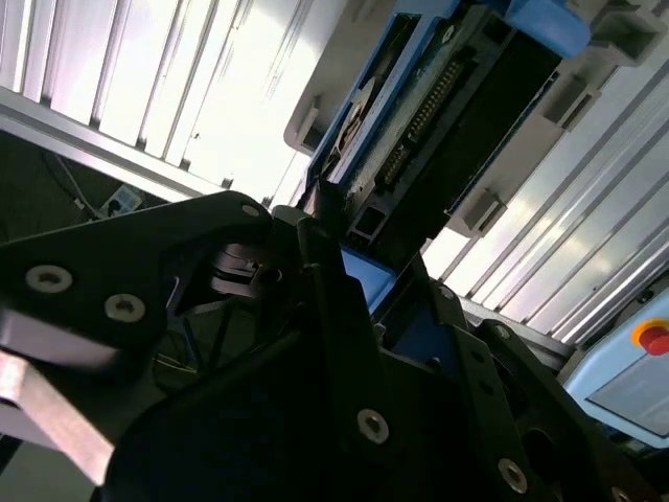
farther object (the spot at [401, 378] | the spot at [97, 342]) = The spot at [401, 378]
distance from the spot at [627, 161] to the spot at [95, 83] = 46.8 cm
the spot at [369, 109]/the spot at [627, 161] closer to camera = The spot at [369, 109]
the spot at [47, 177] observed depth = 124.0 cm
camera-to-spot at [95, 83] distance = 33.4 cm
